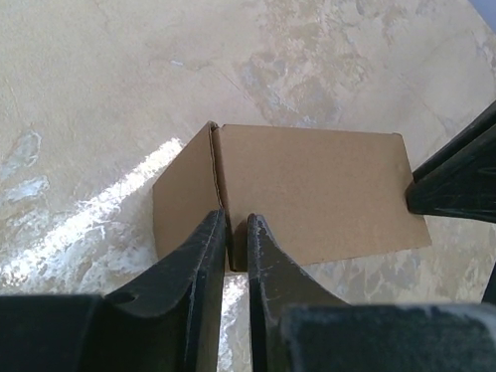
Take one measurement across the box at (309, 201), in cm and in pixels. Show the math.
Real span ≈ 13.9 cm
Edge pixels: (153, 192), (406, 208)
Span in pixels = sqrt((406 - 153)^2 + (208 - 192)^2) = 254 px
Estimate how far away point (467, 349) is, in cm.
3.1
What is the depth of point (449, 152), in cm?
19.1
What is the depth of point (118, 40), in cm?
26.4
